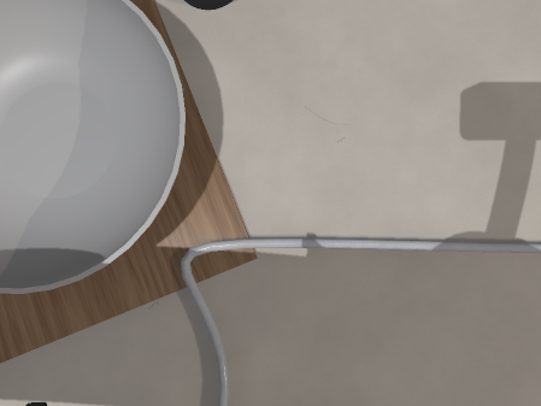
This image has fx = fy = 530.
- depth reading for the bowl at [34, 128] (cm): 35.2
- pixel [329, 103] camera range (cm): 34.7
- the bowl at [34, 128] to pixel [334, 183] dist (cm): 20.0
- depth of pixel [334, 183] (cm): 34.3
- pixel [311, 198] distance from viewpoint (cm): 34.4
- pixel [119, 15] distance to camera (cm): 32.2
